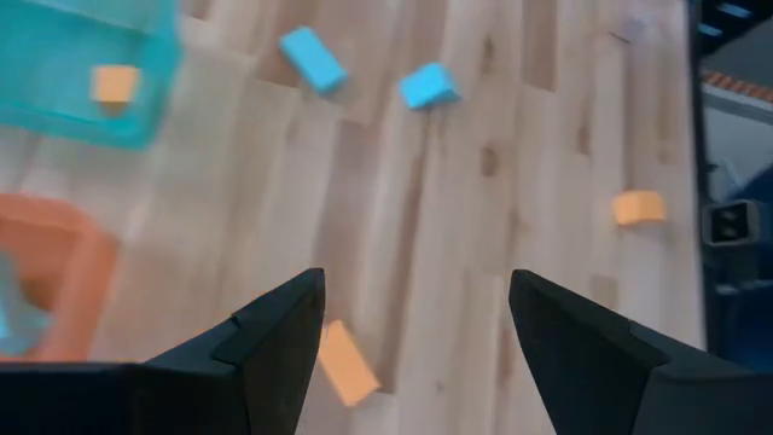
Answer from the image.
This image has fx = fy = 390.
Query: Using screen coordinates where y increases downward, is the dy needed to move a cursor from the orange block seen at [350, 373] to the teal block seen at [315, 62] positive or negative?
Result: negative
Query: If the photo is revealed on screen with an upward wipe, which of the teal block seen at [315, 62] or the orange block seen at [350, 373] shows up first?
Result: the orange block
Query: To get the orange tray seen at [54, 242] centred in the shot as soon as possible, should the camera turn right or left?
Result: left
